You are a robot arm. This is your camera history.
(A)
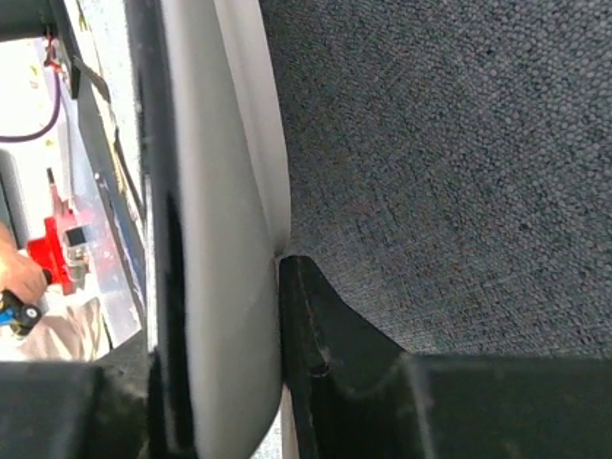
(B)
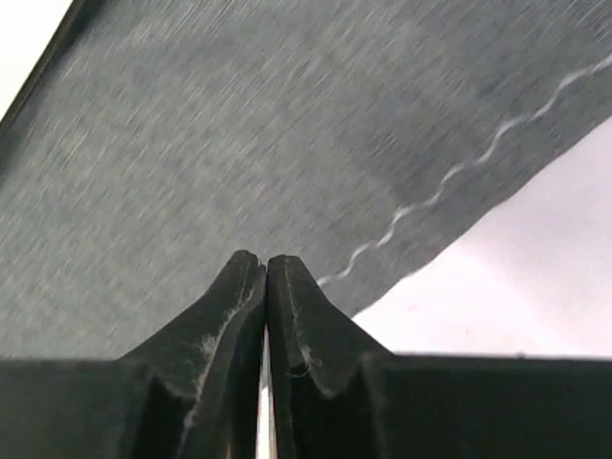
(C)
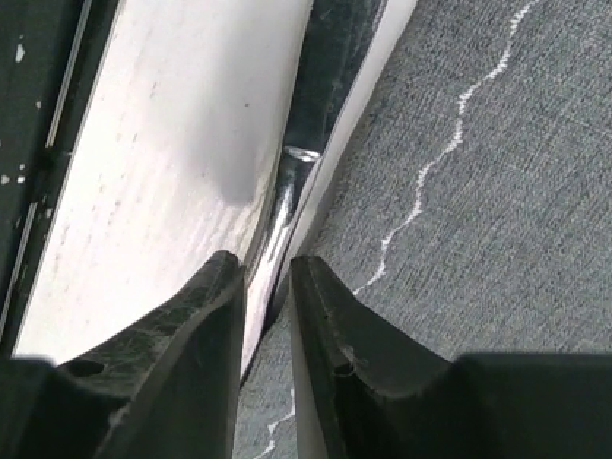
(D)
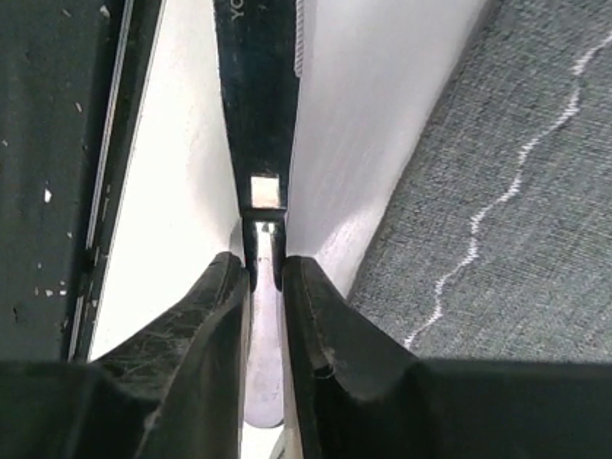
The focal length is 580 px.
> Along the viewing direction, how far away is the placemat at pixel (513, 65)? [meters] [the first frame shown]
0.099
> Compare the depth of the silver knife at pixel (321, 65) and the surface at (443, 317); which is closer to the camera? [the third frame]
silver knife at pixel (321, 65)
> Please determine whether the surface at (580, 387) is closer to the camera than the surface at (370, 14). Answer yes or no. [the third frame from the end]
yes
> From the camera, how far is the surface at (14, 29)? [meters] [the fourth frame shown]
0.116
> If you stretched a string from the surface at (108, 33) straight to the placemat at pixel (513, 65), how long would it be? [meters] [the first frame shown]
0.347
